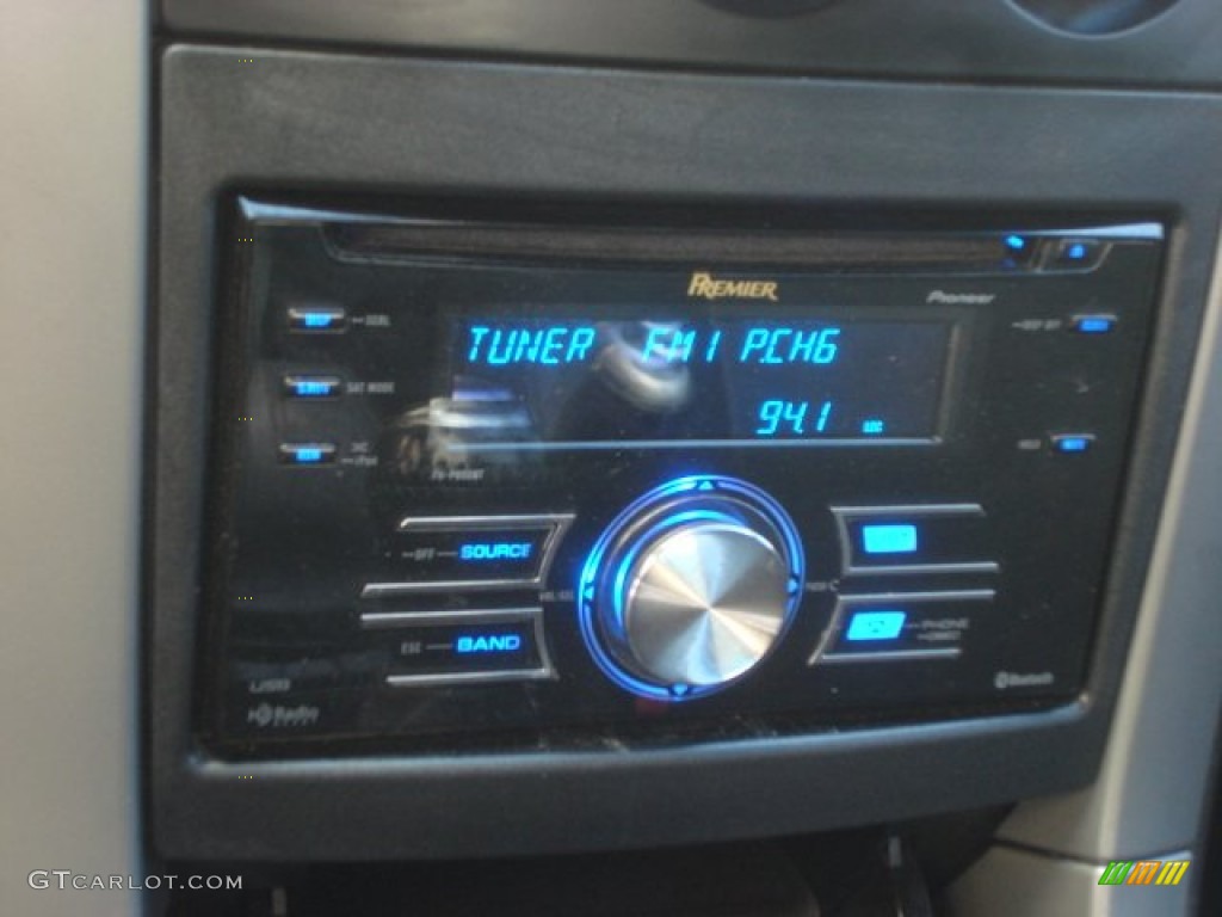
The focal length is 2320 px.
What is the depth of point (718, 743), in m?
0.454
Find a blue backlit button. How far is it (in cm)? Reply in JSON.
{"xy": [469, 553], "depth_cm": 43.0}
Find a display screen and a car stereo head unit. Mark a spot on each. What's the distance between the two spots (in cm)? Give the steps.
Display screen: pixel (696, 379), depth: about 43.5 cm
Car stereo head unit: pixel (659, 475), depth: about 43.7 cm
Offset across the image: about 1.9 cm
Depth offset = 43.7 - 43.5 = 0.2 cm
Straight-line distance = sqrt(offset across the image^2 + depth offset^2) = sqrt(1.9^2 + 0.2^2) = 1.9 cm
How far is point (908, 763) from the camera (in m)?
0.468
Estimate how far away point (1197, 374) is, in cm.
46.5
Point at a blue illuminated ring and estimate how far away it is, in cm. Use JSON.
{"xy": [648, 539], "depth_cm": 43.5}
